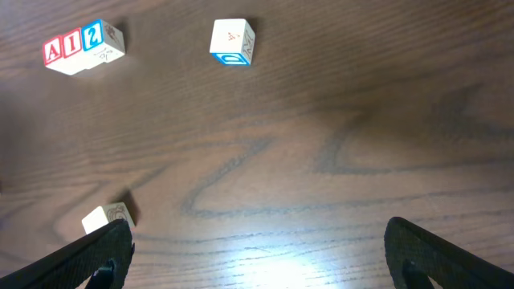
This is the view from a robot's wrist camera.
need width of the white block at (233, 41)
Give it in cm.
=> It's about 3.8 cm across.
